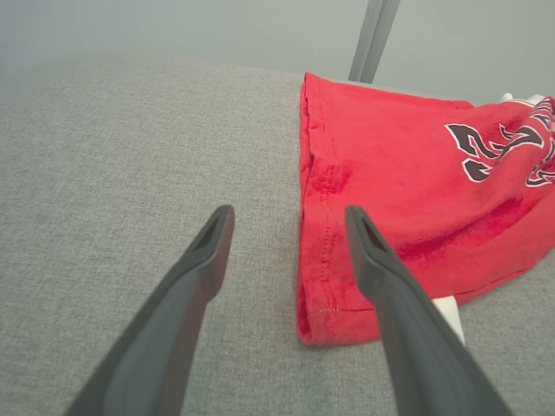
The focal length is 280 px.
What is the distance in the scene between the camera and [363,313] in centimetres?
14.6

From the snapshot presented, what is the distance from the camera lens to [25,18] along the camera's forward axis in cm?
63.2

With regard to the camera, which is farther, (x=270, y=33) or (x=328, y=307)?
(x=270, y=33)

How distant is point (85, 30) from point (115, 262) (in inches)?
30.42

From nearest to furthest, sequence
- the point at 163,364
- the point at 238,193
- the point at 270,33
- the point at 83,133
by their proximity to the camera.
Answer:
the point at 163,364 < the point at 238,193 < the point at 83,133 < the point at 270,33

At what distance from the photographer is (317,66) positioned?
2.284ft

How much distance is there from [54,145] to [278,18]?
1.941ft

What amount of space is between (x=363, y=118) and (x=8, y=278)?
0.307 meters

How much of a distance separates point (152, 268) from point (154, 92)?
0.709ft

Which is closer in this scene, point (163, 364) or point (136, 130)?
point (163, 364)

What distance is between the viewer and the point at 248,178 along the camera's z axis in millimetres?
213

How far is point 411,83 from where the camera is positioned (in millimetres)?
722

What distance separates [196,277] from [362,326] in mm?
102

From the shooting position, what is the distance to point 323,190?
0.207 meters

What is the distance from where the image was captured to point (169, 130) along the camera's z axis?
9.64 inches

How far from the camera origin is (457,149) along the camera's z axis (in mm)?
255

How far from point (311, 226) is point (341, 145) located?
11.6 cm

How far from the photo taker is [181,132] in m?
0.245

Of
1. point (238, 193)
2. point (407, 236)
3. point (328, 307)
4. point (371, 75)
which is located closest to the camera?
point (328, 307)

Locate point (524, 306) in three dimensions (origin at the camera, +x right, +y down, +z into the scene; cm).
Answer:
(15.3, 6.1, 16.8)

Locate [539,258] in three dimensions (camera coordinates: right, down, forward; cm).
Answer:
(16.9, 3.3, 17.4)

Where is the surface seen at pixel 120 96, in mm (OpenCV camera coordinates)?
(-161, -115, 282)

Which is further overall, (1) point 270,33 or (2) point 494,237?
(1) point 270,33
